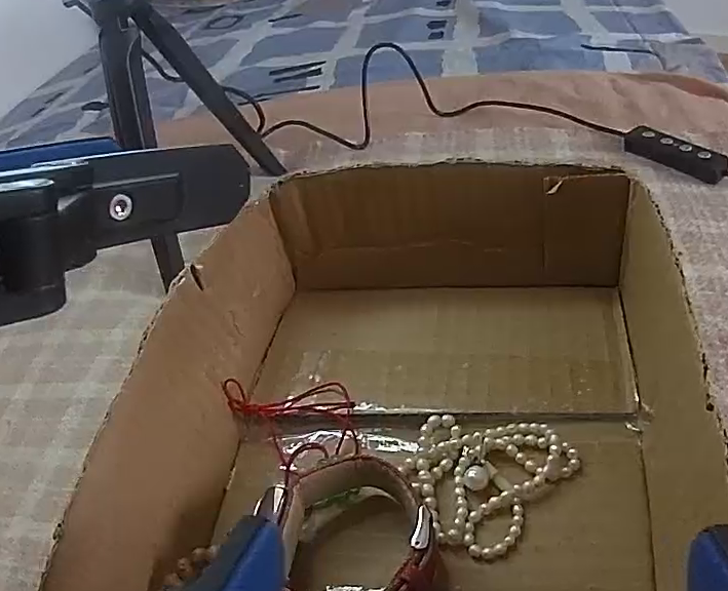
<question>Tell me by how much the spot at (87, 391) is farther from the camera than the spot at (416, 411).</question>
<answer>0.061 metres</answer>
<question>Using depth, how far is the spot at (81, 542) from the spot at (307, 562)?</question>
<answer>0.076 metres</answer>
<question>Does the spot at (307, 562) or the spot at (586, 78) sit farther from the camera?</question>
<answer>the spot at (586, 78)</answer>
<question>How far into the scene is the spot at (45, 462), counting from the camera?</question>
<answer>0.264 metres</answer>
